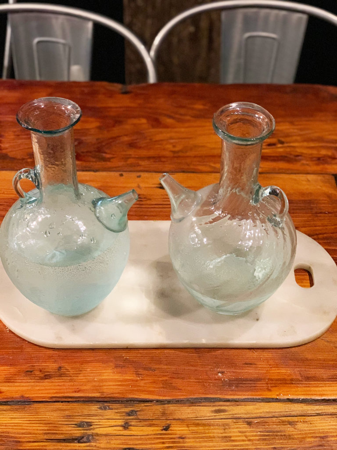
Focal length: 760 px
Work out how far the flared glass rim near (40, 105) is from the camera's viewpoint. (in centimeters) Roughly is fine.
72
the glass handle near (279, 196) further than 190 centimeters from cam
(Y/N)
N
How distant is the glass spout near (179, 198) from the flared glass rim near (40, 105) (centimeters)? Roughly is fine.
17
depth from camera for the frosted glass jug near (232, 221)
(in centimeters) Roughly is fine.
78
